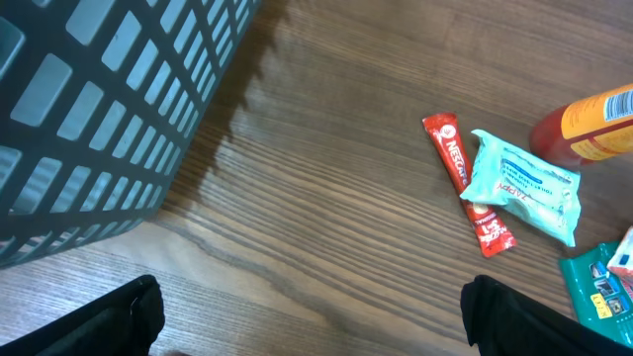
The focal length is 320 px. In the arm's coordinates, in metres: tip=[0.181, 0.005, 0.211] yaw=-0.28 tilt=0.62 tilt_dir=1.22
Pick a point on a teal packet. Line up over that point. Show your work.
Teal packet: pixel (517, 182)
Going straight down, the gripper lands at: (304, 249)
Offset right in the picture ~ 0.201 m
Offset up in the picture ~ 0.065 m
Picture right, in the arm's axes = (cos(yaw), sin(yaw)) = (cos(-0.28), sin(-0.28)) = (0.961, -0.276)
Picture up, in the arm's axes = (-sin(yaw), cos(yaw)) = (0.276, 0.961)
Move = offset right * picture right + offset up * picture up = 0.201 * (0.961, -0.276) + 0.065 * (0.276, 0.961) = (0.211, 0.007) m
New position = tip + move = (0.181, 0.005) + (0.211, 0.007) = (0.392, 0.012) m
Length of the move = sqrt(0.211**2 + 0.007**2) = 0.211 m
Lined up before the move (within 0.02 m)? 0.211 >= 0.02, so no
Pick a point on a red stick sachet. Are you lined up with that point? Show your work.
Red stick sachet: pixel (496, 236)
Going straight down, the gripper lands at: (304, 249)
Offset right in the picture ~ 0.190 m
Offset up in the picture ~ 0.014 m
Picture right, in the arm's axes = (cos(yaw), sin(yaw)) = (cos(-0.28), sin(-0.28)) = (0.961, -0.276)
Picture up, in the arm's axes = (-sin(yaw), cos(yaw)) = (0.276, 0.961)
Move = offset right * picture right + offset up * picture up = 0.190 * (0.961, -0.276) + 0.014 * (0.276, 0.961) = (0.186, -0.039) m
New position = tip + move = (0.181, 0.005) + (0.186, -0.039) = (0.367, -0.034) m
Length of the move = sqrt(0.186**2 + (-0.039)**2) = 0.190 m
Lined up (within 0.02 m)? 0.190 >= 0.02, so no
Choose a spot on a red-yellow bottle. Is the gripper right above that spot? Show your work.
Red-yellow bottle: pixel (584, 133)
Going straight down, the gripper lands at: (304, 249)
Offset right in the picture ~ 0.247 m
Offset up in the picture ~ 0.105 m
Picture right, in the arm's axes = (cos(yaw), sin(yaw)) = (cos(-0.28), sin(-0.28)) = (0.961, -0.276)
Picture up, in the arm's axes = (-sin(yaw), cos(yaw)) = (0.276, 0.961)
Move = offset right * picture right + offset up * picture up = 0.247 * (0.961, -0.276) + 0.105 * (0.276, 0.961) = (0.266, 0.033) m
New position = tip + move = (0.181, 0.005) + (0.266, 0.033) = (0.447, 0.038) m
Length of the move = sqrt(0.266**2 + 0.033**2) = 0.268 m
Lined up (within 0.02 m)? 0.268 >= 0.02, so no
